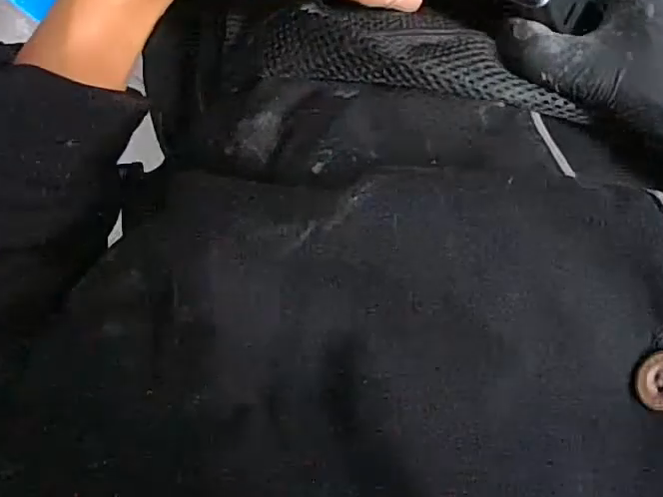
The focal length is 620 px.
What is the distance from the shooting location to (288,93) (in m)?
0.27

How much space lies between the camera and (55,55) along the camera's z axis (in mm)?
240

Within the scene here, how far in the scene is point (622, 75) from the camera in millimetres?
219

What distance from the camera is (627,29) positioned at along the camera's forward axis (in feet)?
0.69
